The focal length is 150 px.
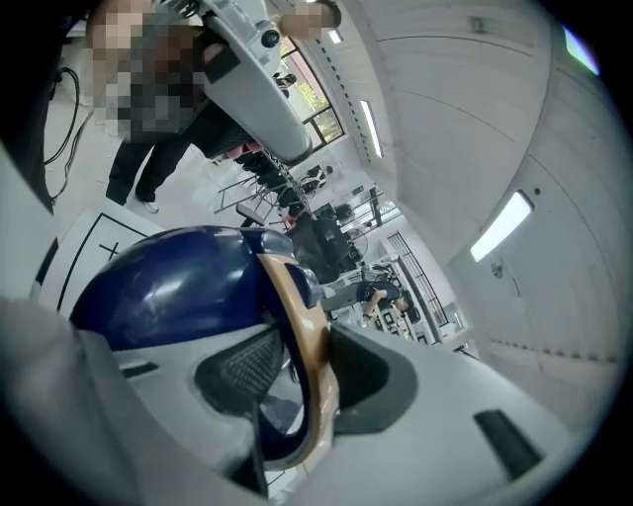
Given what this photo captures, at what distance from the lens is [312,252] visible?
1053mm

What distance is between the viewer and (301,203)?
189.7 centimetres

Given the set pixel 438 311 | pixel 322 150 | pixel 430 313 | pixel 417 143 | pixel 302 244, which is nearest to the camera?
pixel 302 244

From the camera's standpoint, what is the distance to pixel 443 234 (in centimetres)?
229.2

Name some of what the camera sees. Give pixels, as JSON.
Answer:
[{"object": "tan handle", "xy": [297, 296]}]

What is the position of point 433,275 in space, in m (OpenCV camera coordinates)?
(6.504, 1.146, 6.266)

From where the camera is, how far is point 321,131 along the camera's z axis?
346.4cm

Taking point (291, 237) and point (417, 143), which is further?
point (417, 143)

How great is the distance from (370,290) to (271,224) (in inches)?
80.42

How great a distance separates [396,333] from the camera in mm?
2266

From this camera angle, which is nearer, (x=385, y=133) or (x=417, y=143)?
(x=417, y=143)

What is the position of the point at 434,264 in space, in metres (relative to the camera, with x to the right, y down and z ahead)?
(6.571, 0.587, 6.292)

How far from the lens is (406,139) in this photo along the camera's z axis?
1.875 meters

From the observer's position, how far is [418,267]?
6705mm

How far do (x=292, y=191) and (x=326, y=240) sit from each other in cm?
97.1

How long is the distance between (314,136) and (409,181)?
2.808 m

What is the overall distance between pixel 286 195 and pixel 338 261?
44.98 inches

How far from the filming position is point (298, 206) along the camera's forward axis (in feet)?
6.337
